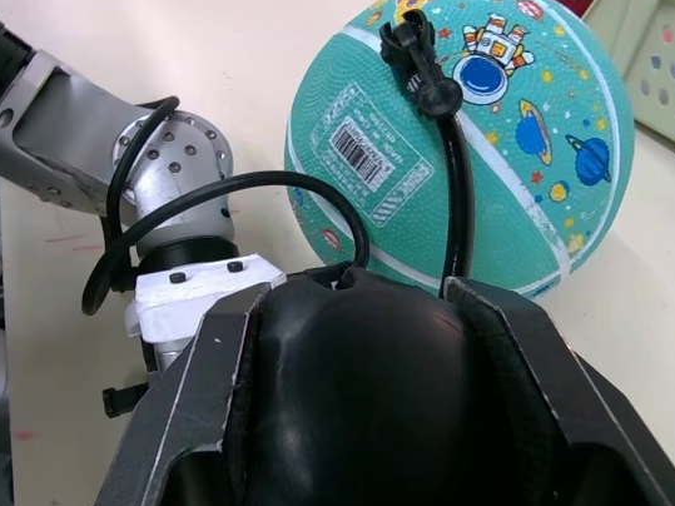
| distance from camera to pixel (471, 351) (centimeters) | 7 |
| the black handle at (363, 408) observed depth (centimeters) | 7 |
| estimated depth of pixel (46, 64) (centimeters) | 22 |
